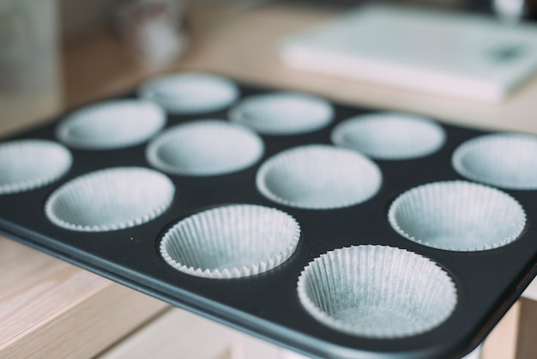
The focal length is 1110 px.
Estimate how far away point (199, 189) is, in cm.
55.5
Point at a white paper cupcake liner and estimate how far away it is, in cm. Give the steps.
Pixel: (377, 292)
Edges: (298, 285), (455, 299)
Apparent span = √((455 - 298)² + (299 - 285)²) = 158 px
Real span ≈ 6.9 cm
Distance from the camera = focal length · real span / apparent span = 1110 · 6.9 / 158 = 48.5 cm
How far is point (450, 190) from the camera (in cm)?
54.5
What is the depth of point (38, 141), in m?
0.617
